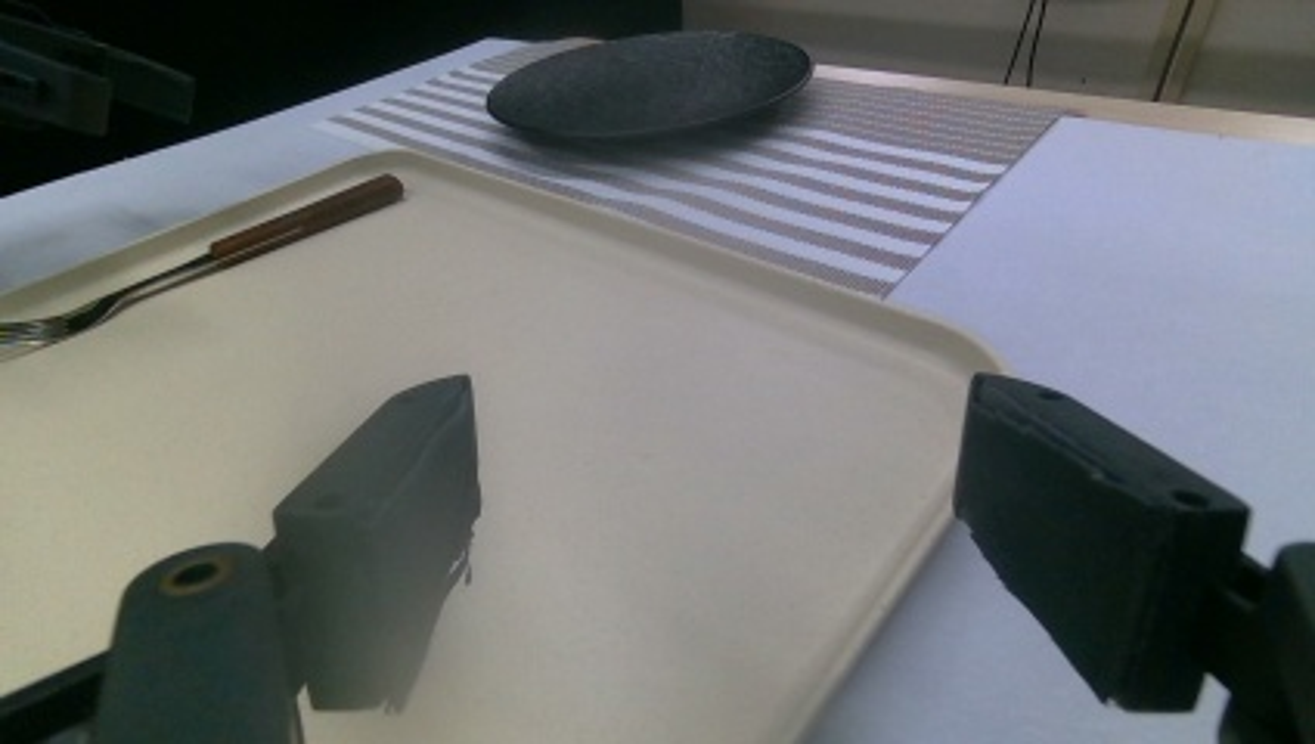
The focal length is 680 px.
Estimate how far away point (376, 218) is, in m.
0.350
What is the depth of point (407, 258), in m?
0.313
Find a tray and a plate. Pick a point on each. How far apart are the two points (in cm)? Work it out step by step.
Tray: pixel (621, 385), depth ≈ 22.6 cm
Plate: pixel (652, 82), depth ≈ 46.5 cm
Gap across the image ≈ 20.5 cm
Depth gap = 46.5 − 22.6 = 23.9 cm
Distance = √(gap across the image² + depth gap²) = √(20.5² + 23.9²) = 31.5 cm
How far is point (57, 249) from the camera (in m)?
0.368
